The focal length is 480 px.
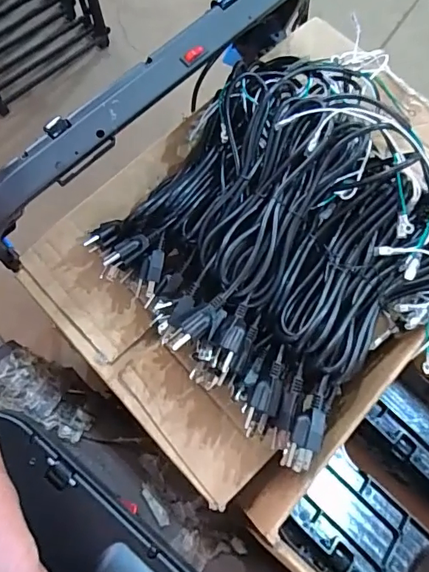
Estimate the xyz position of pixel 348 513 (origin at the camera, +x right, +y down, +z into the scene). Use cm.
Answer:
(16.5, 28.2, 68.2)

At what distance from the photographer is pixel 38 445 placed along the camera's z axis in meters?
0.511

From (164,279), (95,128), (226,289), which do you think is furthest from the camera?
(164,279)

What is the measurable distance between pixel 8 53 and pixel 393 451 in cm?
167.2

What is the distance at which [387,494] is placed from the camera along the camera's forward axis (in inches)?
27.73

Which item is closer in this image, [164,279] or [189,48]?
[189,48]

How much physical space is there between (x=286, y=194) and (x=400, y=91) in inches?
10.11

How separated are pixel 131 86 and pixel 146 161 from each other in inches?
5.50

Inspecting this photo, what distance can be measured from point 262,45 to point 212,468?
0.553 m

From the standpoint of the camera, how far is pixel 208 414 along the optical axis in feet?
1.778

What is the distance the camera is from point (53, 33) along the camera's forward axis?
1.595 m

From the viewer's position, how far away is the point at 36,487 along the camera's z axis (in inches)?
19.63

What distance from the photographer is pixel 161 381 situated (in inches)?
21.52

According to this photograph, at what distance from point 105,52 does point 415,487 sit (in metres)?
1.571

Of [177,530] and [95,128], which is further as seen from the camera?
[177,530]

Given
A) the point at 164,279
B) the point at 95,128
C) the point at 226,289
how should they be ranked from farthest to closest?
the point at 164,279 → the point at 226,289 → the point at 95,128

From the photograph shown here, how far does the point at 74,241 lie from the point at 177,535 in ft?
1.105

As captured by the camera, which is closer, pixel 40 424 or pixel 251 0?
pixel 251 0

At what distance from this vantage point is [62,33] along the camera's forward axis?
1598 millimetres

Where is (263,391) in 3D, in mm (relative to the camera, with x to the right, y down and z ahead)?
(44, 97, 481)

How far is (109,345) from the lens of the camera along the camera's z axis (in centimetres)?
54.1

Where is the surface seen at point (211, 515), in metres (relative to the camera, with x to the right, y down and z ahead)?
(-0.007, 0.250, 0.578)

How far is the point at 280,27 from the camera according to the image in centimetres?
61.7
